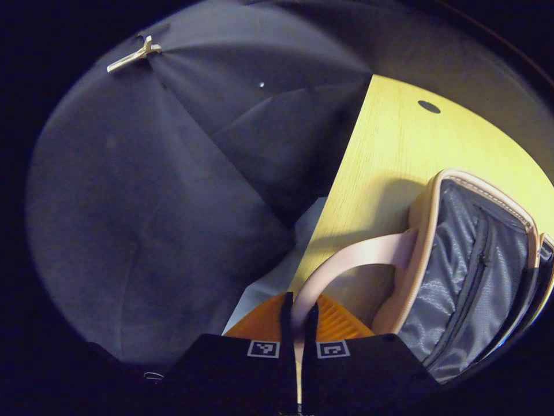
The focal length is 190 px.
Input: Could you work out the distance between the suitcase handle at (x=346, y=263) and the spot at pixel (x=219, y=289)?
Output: 14.3 in
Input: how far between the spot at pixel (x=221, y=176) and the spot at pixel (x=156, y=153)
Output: 5.4 in
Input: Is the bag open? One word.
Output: Yes
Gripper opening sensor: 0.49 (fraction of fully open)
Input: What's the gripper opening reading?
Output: 0.49 of fully open
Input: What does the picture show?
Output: A gripper with orange parts is at the pale pink handle of an open bag on a light wooden table, with black cloth covering the left side.
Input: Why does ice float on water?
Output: Ice floats because it is less dense than liquid water.
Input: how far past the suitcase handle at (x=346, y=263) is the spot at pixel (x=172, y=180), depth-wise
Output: 6.2 in
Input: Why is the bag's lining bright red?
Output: The bag's lining isn't red; it is dark grey.
